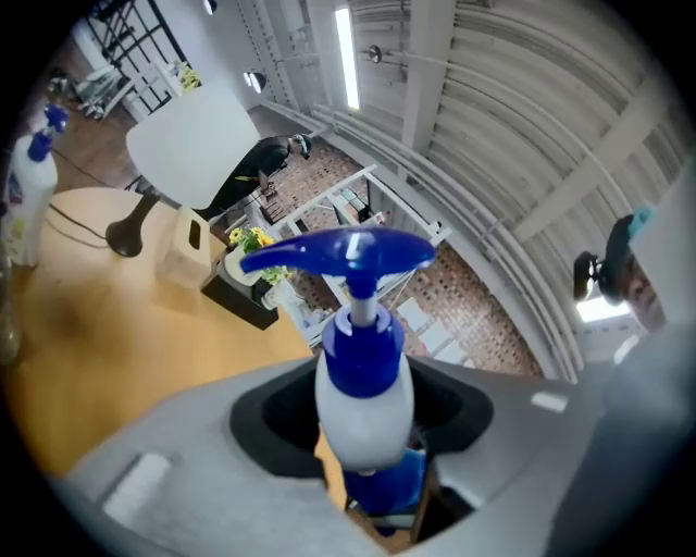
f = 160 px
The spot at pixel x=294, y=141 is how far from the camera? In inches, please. ~50.7 inches
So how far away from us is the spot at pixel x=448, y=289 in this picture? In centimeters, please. ~161.5 centimeters
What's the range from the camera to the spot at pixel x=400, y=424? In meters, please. ~0.063 meters
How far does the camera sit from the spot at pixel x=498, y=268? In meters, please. ~1.612 meters
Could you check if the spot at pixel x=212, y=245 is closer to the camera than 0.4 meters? no
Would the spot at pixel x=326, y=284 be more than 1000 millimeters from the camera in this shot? yes
